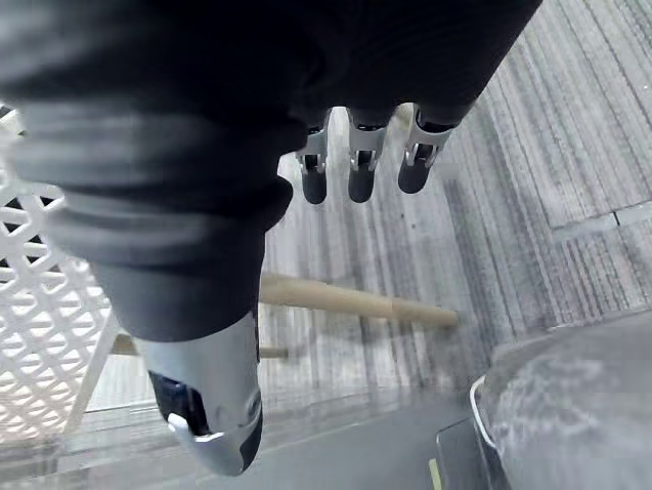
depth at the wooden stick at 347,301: 31.0 cm
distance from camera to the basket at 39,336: 13.2 cm
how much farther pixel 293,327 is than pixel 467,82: 61.0 cm
